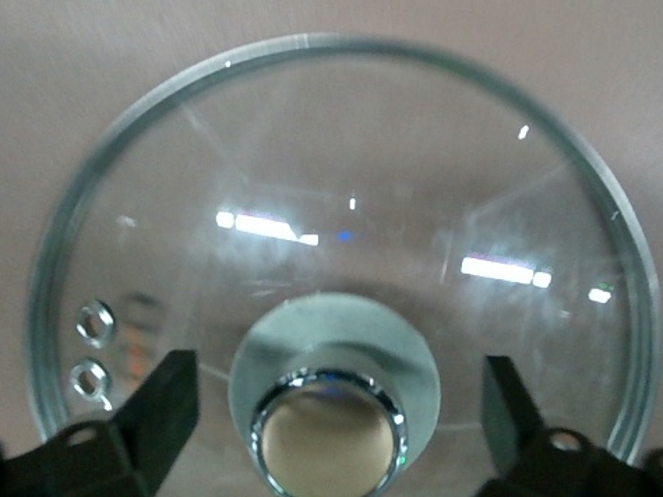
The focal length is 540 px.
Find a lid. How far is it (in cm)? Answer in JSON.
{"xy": [300, 168], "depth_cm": 20.8}
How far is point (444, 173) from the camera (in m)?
0.21
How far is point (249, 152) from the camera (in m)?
0.21
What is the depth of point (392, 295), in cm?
21.4
